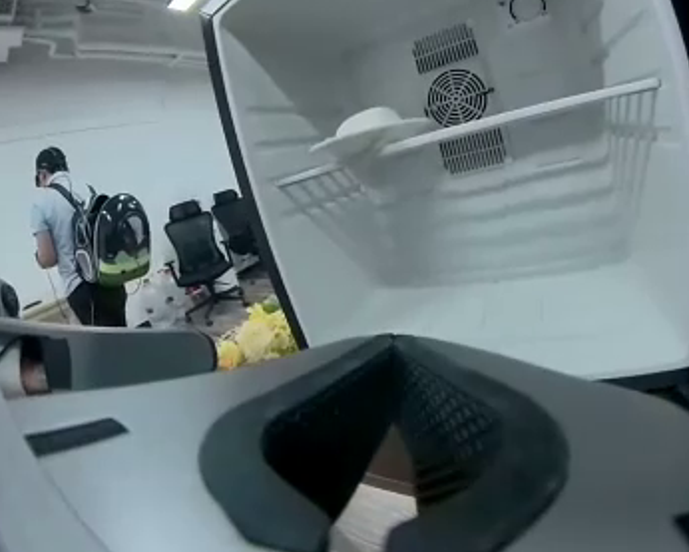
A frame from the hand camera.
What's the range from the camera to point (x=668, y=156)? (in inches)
Approximately 4.9 inches.
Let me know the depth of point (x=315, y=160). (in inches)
Approximately 14.6 inches.
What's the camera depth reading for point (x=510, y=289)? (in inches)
Approximately 13.6 inches.
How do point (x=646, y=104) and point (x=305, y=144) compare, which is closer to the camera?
Point (x=646, y=104).
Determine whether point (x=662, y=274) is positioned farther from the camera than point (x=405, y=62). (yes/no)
No.
